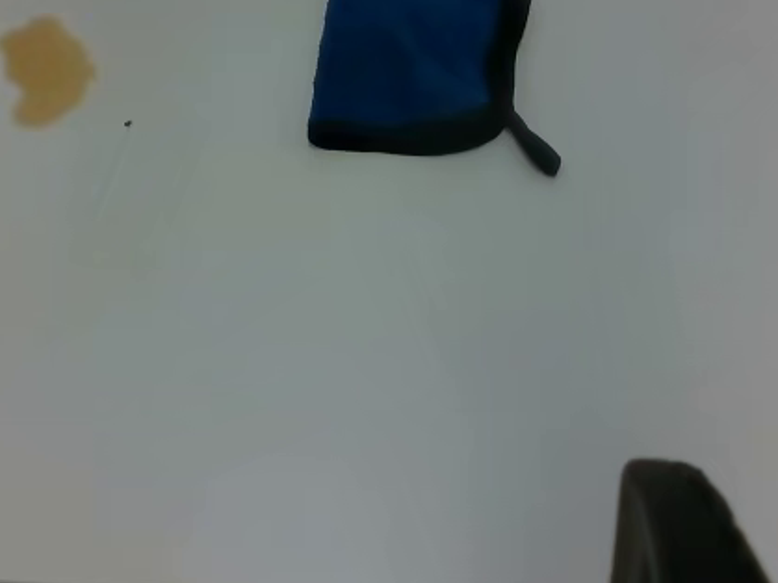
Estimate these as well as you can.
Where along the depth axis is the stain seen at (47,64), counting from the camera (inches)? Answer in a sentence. From where the picture was taken, the stain seen at (47,64) is about 24.3 in away.
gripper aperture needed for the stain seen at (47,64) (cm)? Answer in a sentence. Width-wise, the stain seen at (47,64) comes in at 4.2 cm.
